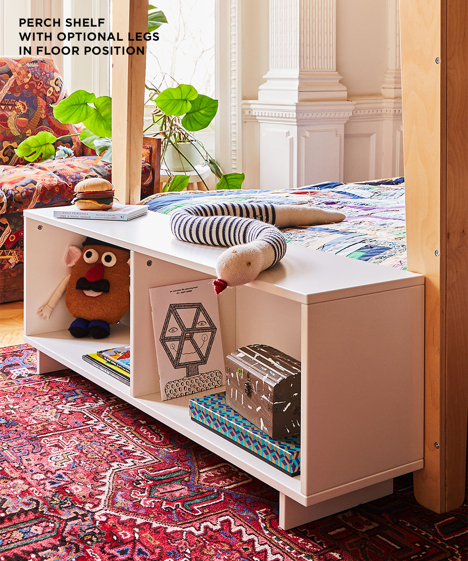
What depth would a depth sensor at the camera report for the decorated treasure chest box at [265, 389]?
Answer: 2.26m
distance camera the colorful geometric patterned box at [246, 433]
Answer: 2.29m
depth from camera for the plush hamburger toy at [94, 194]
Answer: 2.96m
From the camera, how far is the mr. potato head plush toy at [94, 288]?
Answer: 3.04m
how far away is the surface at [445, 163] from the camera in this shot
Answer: 2.15m
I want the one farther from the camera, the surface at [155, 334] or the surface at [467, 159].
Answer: The surface at [155, 334]
